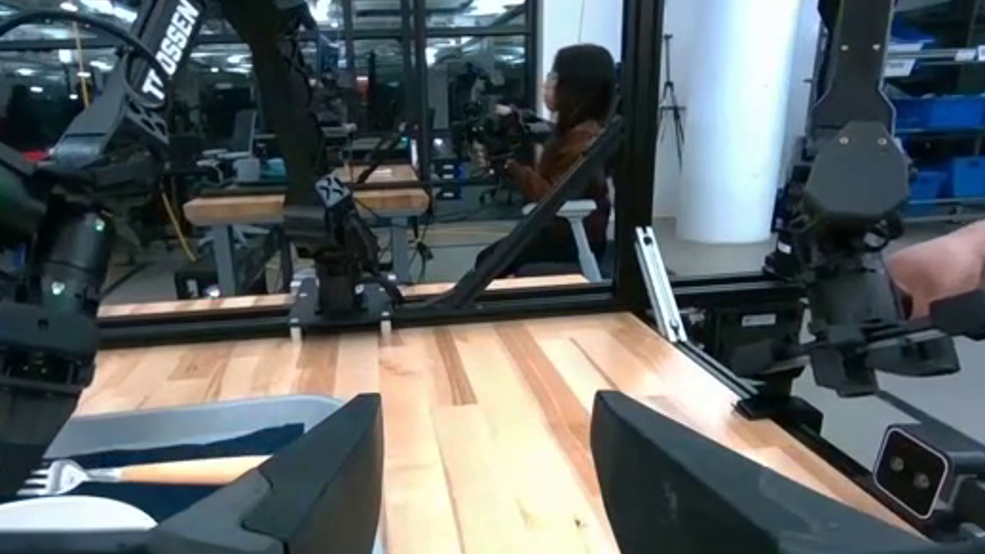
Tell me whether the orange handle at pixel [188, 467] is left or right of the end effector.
Left
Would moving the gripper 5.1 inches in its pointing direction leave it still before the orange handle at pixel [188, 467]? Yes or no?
Yes
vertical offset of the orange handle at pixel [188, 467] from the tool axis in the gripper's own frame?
Down by 8.0 inches
